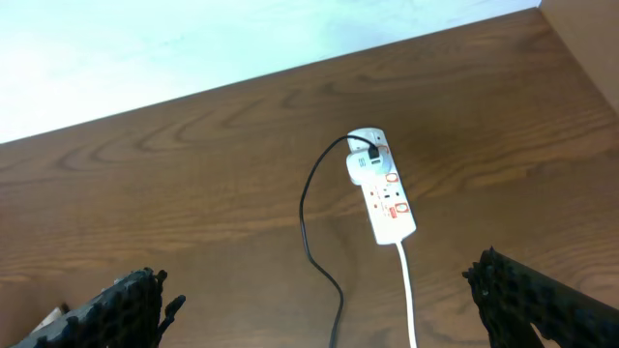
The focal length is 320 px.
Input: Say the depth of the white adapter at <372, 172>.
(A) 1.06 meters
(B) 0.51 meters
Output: (B) 0.51 meters
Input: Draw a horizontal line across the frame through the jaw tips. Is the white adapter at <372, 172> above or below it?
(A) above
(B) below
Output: (A) above
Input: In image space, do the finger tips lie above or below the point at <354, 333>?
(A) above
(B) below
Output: (A) above
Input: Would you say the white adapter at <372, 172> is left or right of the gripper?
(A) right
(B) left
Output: (A) right
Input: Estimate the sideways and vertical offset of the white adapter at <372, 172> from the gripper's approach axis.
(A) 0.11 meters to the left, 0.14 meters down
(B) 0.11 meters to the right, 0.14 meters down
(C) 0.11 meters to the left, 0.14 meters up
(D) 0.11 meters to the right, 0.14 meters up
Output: (B) 0.11 meters to the right, 0.14 meters down
